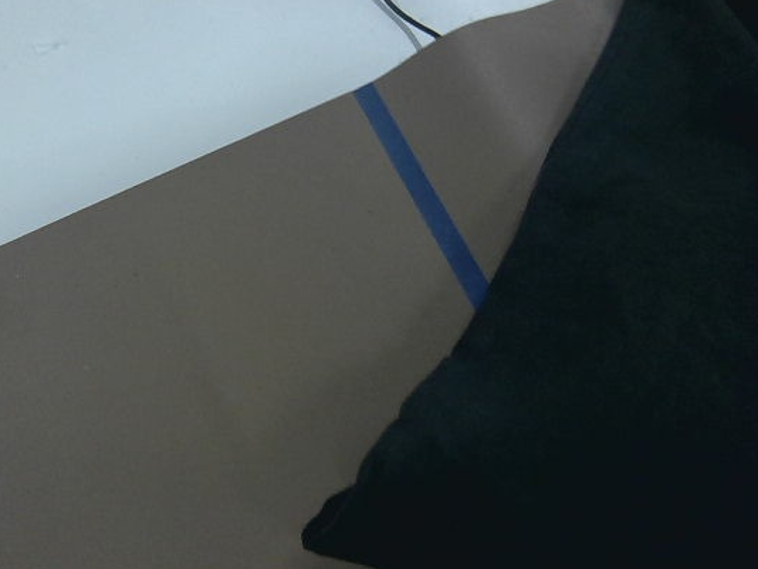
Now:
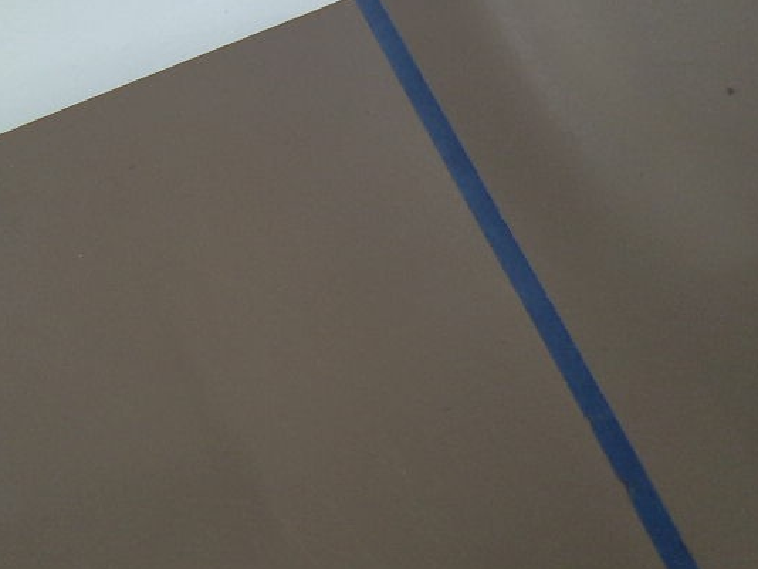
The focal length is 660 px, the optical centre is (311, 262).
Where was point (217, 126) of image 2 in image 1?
[220, 230]
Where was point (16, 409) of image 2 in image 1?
[25, 527]
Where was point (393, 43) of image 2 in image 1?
[394, 139]
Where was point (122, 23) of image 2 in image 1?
[130, 101]
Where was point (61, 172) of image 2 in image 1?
[67, 280]
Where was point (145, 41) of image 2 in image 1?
[152, 119]
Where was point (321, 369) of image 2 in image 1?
[327, 485]
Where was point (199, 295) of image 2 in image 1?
[204, 407]
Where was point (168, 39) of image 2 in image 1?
[174, 116]
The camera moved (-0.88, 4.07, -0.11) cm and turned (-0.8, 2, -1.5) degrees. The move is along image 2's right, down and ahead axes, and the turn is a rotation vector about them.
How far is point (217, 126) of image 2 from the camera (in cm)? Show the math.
Match in image 1: (220, 230)
Lens distortion: small
With the camera's turn undone = (220, 230) rotated by (0.8, -2, 1.5) degrees = (197, 218)
Parallax in y = 218 − 126 = 92 px
Pixels from centre = 218 − 262 = -44 px
Depth = (focal length × move down − pixels from centre × move ahead) ÷ parallax = (660 × 4.07 − (-44) × (-0.11)) ÷ 92 = (2686.2 − 4.84) ÷ 92 = 2681.36 ÷ 92 = 29.1 cm
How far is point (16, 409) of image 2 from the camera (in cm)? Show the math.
Match in image 1: (25, 527)
Lens distortion: small
With the camera's turn undone = (25, 527) rotated by (0.8, -2, 1.5) degrees = (-8, 513)
Parallax in y = 513 − 409 = 104 px
Pixels from centre = 513 − 262 = 251 px
Depth = (focal length × move down − pixels from centre × move ahead) ÷ parallax = (660 × 4.07 − 251 × (-0.11)) ÷ 104 = (2686.2 − (-27.61)) ÷ 104 = 2713.81 ÷ 104 = 26.1 cm
